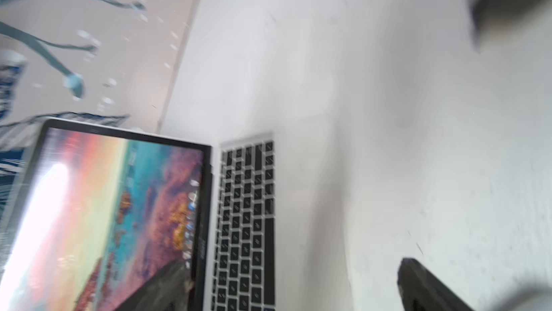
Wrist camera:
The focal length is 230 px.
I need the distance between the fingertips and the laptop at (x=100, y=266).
11.2 inches
